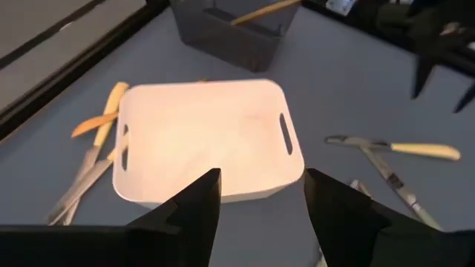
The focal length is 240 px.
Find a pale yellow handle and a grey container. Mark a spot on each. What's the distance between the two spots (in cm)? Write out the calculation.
Pale yellow handle: pixel (436, 150), depth ≈ 38.2 cm
Grey container: pixel (243, 44), depth ≈ 38.1 cm
Difference across the image ≈ 35.3 cm
Depth difference = 38.2 - 38.1 = 0.1 cm
Straight-line distance = √(difference across the image² + depth difference²) = √(35.3² + 0.1²) = 35.3 cm
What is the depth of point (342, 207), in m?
0.074
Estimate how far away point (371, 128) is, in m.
0.399
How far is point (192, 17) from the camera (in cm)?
38.0
